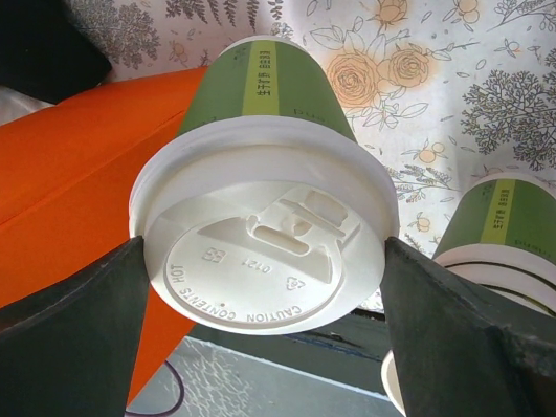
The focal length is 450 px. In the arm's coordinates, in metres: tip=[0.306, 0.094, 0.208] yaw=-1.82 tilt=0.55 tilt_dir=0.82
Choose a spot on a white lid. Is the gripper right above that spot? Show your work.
White lid: pixel (264, 207)
Spot straight below the gripper: (264, 243)
Error right in the picture ≈ 0.006 m
Error up in the picture ≈ 0.024 m
Picture right, in the arm's axes = (cos(yaw), sin(yaw)) = (cos(-1.82), sin(-1.82)) = (-0.247, -0.969)
Picture up, in the arm's axes = (-sin(yaw), cos(yaw)) = (0.969, -0.247)
Move = error right * picture right + error up * picture up = 0.006 * (-0.247, -0.969) + 0.024 * (0.969, -0.247) = (0.022, -0.012) m
Target = tip + move = (0.306, 0.094) + (0.022, -0.012) = (0.328, 0.082) m
Length of the move = sqrt(0.022^2 + (-0.012)^2) = 0.025 m
Lined up (within 0.02 m)? 0.025 >= 0.02, so no
